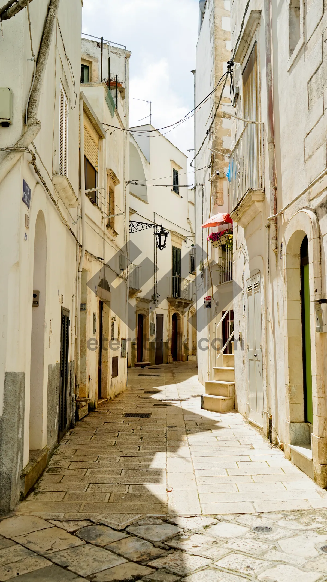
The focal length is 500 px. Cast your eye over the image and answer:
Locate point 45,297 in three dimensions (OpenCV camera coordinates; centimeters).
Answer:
(-144, 7, 609)

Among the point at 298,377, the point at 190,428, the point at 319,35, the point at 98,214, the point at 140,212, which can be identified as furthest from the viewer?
the point at 140,212

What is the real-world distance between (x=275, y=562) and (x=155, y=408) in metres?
7.41

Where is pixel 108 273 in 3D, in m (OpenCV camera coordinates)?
(-1.37, -0.44, 12.38)

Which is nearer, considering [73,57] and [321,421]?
[321,421]

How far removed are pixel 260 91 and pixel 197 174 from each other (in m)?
10.2

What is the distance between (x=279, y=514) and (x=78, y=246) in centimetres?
597

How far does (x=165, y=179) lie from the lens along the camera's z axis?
28969mm

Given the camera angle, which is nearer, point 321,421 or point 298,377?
point 321,421

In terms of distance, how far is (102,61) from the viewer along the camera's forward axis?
1427 centimetres

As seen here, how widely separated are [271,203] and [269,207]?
14cm

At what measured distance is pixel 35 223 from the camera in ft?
18.0

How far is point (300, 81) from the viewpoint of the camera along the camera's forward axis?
5879 mm

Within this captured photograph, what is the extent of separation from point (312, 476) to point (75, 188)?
5.95 meters

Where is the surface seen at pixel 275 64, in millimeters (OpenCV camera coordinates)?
(1580, -3182, 7023)

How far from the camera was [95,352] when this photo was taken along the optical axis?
1076 cm

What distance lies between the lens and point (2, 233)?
182 inches

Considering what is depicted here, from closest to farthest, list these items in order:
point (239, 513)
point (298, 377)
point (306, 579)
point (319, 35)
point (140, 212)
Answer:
point (306, 579)
point (239, 513)
point (319, 35)
point (298, 377)
point (140, 212)

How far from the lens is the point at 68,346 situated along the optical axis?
26.7 feet

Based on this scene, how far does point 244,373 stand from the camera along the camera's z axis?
917cm

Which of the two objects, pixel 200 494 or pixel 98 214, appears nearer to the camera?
pixel 200 494

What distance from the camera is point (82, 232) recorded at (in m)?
8.95

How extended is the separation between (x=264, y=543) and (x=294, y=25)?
5.93 meters
